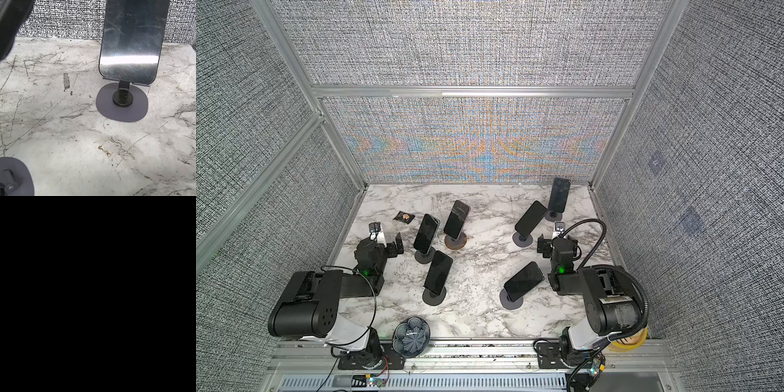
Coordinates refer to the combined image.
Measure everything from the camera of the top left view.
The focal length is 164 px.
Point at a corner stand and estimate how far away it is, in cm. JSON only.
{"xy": [122, 106], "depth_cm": 25.4}
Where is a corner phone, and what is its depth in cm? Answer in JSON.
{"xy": [131, 29], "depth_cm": 19.3}
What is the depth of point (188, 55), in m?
0.386
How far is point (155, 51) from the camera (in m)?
0.197
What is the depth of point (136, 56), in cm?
19.9
